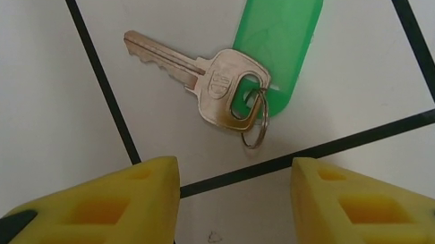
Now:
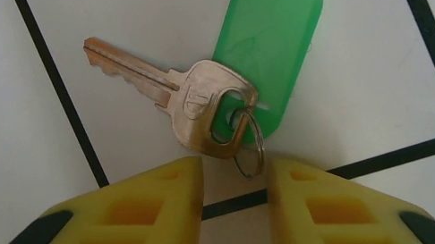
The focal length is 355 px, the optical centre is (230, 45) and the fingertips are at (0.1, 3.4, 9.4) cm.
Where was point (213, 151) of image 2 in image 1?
[233, 125]
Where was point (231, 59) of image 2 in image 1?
[248, 48]
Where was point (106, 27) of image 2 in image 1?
[142, 21]
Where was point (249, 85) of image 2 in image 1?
[263, 69]
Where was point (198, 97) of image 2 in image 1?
[221, 80]
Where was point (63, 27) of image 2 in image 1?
[105, 22]
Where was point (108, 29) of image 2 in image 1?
[145, 23]
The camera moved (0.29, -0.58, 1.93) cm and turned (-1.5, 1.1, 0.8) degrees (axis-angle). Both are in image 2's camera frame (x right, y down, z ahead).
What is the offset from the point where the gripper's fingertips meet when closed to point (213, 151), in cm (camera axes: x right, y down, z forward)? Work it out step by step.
Match in image 1: (233, 125)
Lens distortion: small
Corrected for the turn = (233, 125) rotated by (1.5, -1.1, -0.8) degrees = (227, 115)
Parallax in y = 115 - 151 = -36 px
Pixels from centre = 115 - 45 = 70 px
Depth = (focal length · move down - pixels from centre · move ahead) / parallax = (355 · (-0.58) - 70 · 1.93) / (-36) = (-205.9 - 135.1) / (-36) = -341 / (-36) = 9.5 cm
Right of the camera = (x - centre x) · depth / focal length = (213 - 230) · 9.5 / 355 = -0.5 cm
Down from the camera = (y - centre y) · depth / focal length = (151 - 45) · 9.5 / 355 = 2.8 cm
From the fingertips = (right, down, depth) - fingertips = (-0.5, 2.8, 9.5) - (0.1, 3.4, 9.4) = (-0.6, -0.6, 0.1) cm
Between the fingers? yes
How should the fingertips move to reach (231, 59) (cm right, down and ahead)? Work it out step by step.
Match in image 1: (248, 48)
Lens distortion: small
Corrected for the turn = (248, 48) rotated by (1.5, -1.1, -0.8) degrees = (241, 39)
Parallax in y = 39 - 59 = -20 px
Pixels from centre = 39 - 45 = -6 px
Depth = (focal length · move down - pixels from centre · move ahead) / parallax = (355 · (-0.58) - (-6) · 1.93) / (-20) = (-205.9 - (-11.58)) / (-20) = -194.32 / (-20) = 9.7 cm
Right of the camera = (x - centre x) · depth / focal length = (231 - 230) · 9.7 / 355 = 0.0 cm
Down from the camera = (y - centre y) · depth / focal length = (59 - 45) · 9.7 / 355 = 0.4 cm
From the fingertips = (right, down, depth) - fingertips = (0.0, 0.4, 9.7) - (0.1, 3.4, 9.4) = (-0.1, -3.0, 0.3) cm
Between the fingers? no
